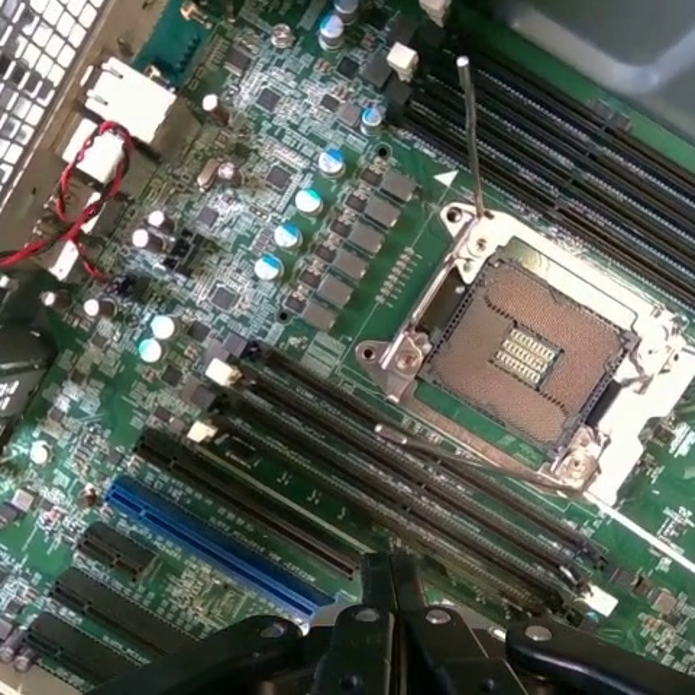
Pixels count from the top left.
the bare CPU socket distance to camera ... 20.1cm
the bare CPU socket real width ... 5.8cm
